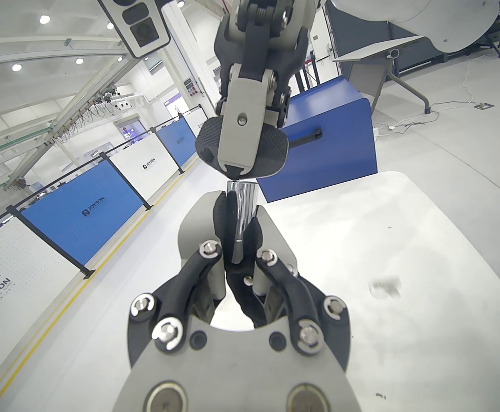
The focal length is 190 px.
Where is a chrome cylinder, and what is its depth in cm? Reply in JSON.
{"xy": [245, 190], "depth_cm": 11.5}
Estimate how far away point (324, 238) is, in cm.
45.5
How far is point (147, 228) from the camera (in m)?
2.765
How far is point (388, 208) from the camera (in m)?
0.432
